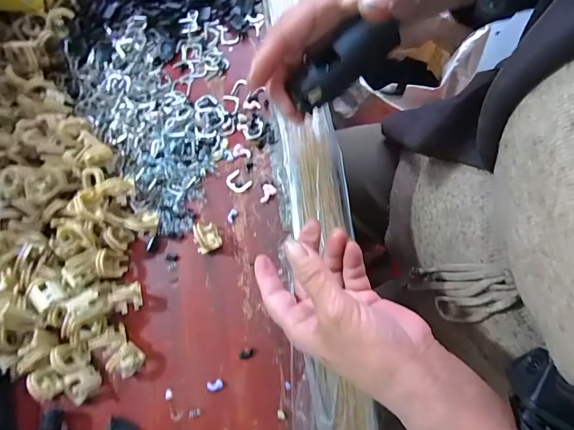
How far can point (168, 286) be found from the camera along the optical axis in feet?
1.036

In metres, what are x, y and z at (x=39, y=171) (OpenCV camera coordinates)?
(-0.203, -0.036, 0.323)

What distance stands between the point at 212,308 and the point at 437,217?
0.200 metres

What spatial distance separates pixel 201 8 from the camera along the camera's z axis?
0.380 meters

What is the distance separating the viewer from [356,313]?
19.4cm

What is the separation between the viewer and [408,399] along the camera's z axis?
7.18 inches

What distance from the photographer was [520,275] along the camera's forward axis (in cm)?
18.5

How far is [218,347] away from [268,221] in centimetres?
10.9

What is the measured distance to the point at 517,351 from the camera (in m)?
0.237

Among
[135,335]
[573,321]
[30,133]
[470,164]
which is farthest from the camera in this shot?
[30,133]

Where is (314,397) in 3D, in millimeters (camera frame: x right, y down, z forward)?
(21, 134, 266)

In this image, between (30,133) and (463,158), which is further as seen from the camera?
(30,133)

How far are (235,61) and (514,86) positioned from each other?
0.876ft

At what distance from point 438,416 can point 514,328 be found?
0.100 meters

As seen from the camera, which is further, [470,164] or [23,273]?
[23,273]

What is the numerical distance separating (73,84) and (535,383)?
0.433 metres

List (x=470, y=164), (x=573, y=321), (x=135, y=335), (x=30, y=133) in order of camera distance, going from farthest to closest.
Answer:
(x=30, y=133) > (x=135, y=335) > (x=470, y=164) > (x=573, y=321)

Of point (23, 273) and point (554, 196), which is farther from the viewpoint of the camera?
point (23, 273)

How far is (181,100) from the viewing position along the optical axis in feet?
1.160

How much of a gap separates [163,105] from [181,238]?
0.418 feet

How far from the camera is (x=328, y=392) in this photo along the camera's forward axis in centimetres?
26.6

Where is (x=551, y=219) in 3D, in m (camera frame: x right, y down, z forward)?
(0.116, 0.002, 0.149)

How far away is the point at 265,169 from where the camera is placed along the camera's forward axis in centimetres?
33.1
